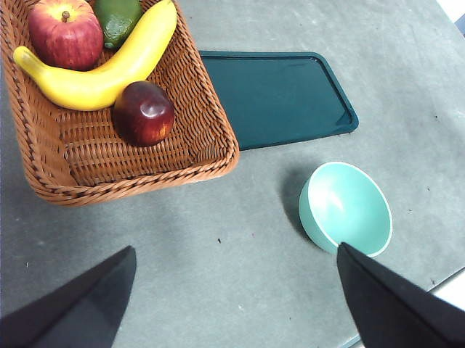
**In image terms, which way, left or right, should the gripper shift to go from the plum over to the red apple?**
left

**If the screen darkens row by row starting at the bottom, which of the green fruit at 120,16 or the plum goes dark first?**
the plum

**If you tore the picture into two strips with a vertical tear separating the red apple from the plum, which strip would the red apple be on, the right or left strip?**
left

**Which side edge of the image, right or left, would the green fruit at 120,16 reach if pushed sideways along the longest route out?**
right

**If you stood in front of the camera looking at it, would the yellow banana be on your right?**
yes

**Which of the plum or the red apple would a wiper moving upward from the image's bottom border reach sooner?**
the plum

